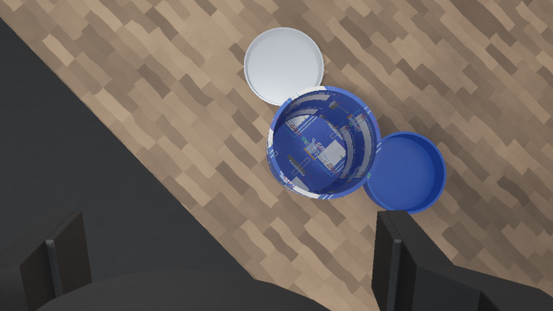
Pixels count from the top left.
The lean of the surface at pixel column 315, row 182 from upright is 90 degrees.
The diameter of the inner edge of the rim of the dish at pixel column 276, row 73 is 8.0 cm.
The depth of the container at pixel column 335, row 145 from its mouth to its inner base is 9.8 cm.
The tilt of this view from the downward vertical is 6 degrees.
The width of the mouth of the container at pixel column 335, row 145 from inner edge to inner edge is 8.6 cm.
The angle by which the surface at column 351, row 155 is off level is 87 degrees.
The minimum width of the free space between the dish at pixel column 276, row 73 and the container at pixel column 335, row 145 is 0.7 cm.
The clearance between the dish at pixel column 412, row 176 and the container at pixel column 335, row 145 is 1.2 cm.
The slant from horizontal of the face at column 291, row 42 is 0 degrees.
